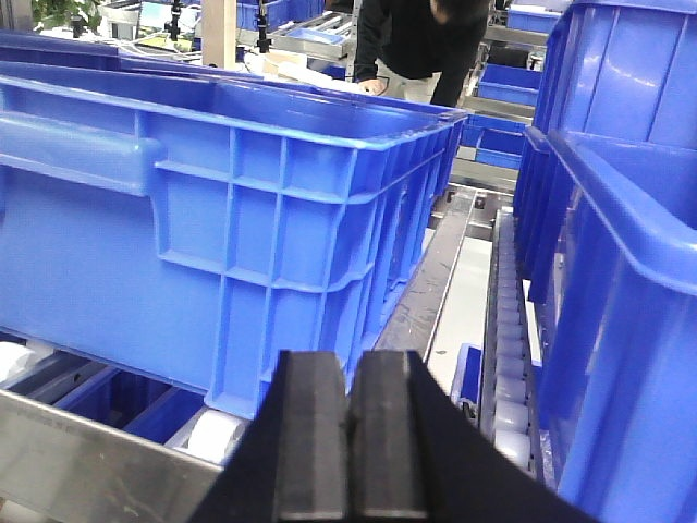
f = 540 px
Prompt: In this picture, how far from the camera is the surface at (x=34, y=101)?
Response: 0.273m.

Prompt: distance between the surface at (x=693, y=429) and the steel shelf rail @ (x=76, y=463)?
Response: 0.263m.

Prompt: Give me the depth of the ribbed blue crate @ (x=219, y=239).
Response: 0.272m.

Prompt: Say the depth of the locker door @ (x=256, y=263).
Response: Not in view.

